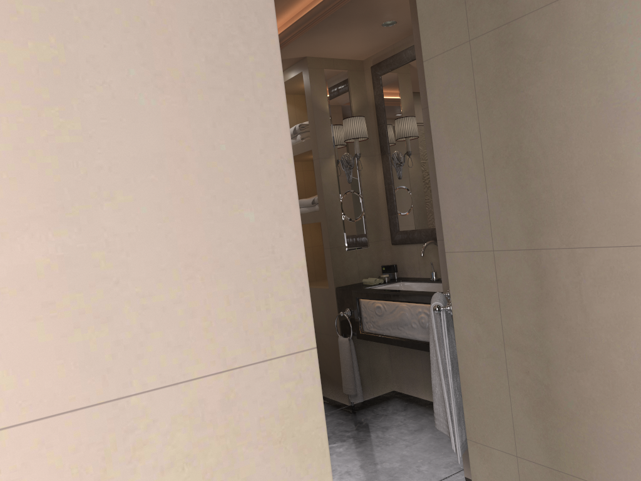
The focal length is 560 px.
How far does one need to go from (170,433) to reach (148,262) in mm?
170

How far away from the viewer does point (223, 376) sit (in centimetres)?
58

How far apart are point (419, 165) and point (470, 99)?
82.3 inches

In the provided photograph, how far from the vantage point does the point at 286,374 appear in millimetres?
616

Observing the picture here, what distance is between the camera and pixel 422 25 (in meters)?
1.82

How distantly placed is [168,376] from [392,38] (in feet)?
11.8

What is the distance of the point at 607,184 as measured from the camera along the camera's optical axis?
1.36m

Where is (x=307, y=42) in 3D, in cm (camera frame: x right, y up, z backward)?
(-9, 129, -361)

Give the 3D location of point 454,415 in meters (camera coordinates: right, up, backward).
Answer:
(0.51, -0.67, -2.13)

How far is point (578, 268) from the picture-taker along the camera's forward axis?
57.0 inches

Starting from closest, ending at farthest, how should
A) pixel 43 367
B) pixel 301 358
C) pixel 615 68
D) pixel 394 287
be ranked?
pixel 43 367
pixel 301 358
pixel 615 68
pixel 394 287

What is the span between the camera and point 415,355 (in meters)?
3.94

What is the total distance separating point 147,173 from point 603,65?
3.97ft

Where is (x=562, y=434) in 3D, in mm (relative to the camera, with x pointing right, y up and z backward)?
(675, -542, -1548)

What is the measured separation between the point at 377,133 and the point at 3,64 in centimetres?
377

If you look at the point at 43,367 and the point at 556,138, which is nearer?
the point at 43,367

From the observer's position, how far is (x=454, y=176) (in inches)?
69.9

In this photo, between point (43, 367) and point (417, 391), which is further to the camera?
point (417, 391)

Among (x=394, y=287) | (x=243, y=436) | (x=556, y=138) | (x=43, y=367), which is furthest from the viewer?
(x=394, y=287)

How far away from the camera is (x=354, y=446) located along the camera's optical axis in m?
3.23

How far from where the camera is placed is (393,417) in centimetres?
363

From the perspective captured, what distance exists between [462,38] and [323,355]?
294cm

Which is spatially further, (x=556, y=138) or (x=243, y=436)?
(x=556, y=138)
